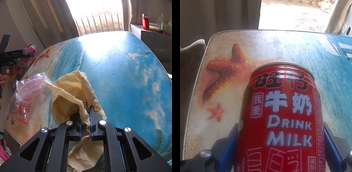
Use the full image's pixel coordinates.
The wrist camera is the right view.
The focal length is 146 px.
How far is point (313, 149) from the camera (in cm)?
8.0
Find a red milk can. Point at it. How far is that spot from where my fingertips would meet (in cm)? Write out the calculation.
Where the fingertips would meet: pixel (281, 127), depth ≈ 13.1 cm
Red milk can: pixel (280, 133), depth ≈ 8.0 cm
Ahead = object depth - fingertip depth = 8.0 - 13.1 = -5.1 cm
Right of the fingertips ≈ 0.0 cm
Down from the fingertips ≈ -1.0 cm
Straight-line distance = √(ahead² + right² + down²) = √((-5.1)² + 0.0² + (-1.0)²) = 5.2 cm
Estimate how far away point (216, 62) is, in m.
0.263
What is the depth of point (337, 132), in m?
0.209
